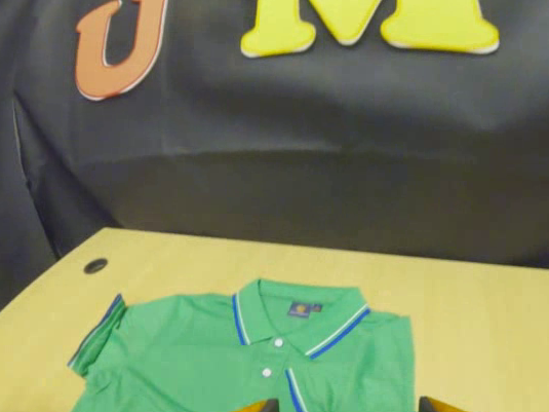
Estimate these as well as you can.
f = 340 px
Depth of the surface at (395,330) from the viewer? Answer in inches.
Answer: The surface at (395,330) sits about 13.3 in away.
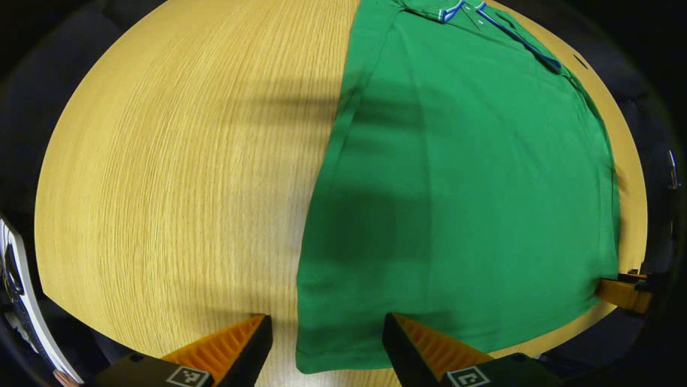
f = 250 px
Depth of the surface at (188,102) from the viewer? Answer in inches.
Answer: The surface at (188,102) sits about 5.7 in away.
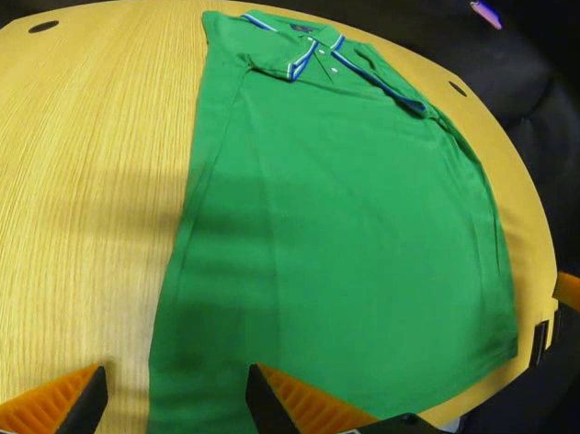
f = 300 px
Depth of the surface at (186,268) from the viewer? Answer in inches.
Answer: The surface at (186,268) sits about 6.3 in away.
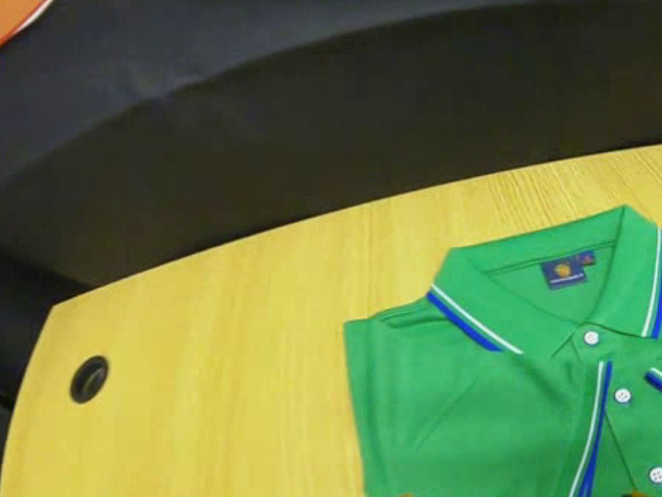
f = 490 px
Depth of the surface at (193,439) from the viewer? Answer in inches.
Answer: The surface at (193,439) sits about 12.2 in away.
